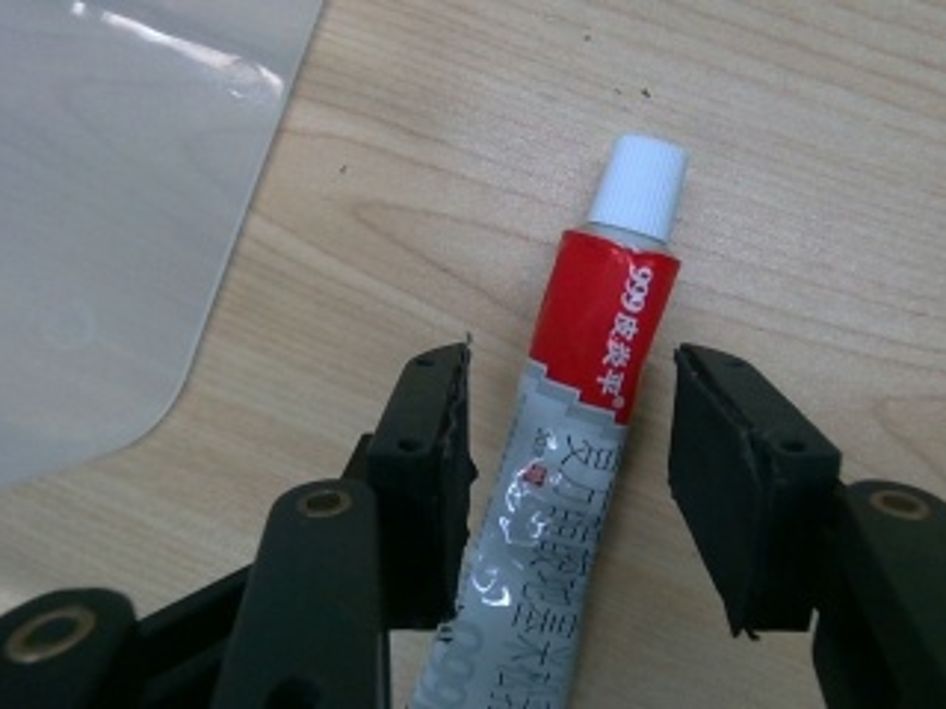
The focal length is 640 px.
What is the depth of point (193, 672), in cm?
6.0
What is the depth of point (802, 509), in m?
0.07
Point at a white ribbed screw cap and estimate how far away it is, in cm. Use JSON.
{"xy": [640, 184], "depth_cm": 11.2}
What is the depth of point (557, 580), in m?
0.12
